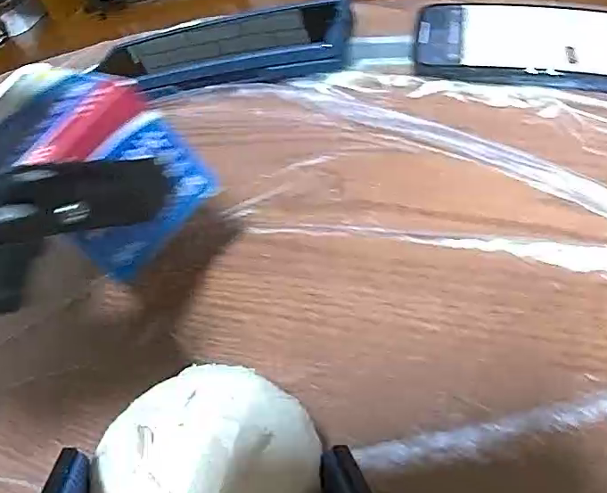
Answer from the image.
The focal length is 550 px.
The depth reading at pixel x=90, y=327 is 0.188 meters.
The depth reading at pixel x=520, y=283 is 0.156 meters.
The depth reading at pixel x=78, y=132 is 0.143 meters.
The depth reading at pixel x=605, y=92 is 0.204 meters.
